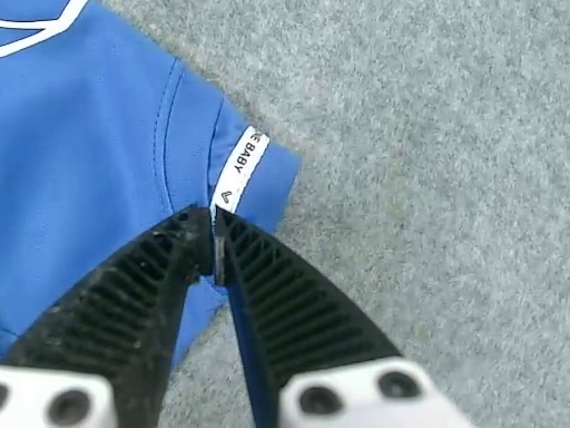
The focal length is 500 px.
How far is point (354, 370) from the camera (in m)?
0.08
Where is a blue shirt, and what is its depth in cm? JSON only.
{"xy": [26, 137], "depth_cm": 19.2}
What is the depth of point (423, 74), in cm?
26.9
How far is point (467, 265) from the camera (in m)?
0.27
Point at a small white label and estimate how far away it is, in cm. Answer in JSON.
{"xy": [239, 169], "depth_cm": 20.1}
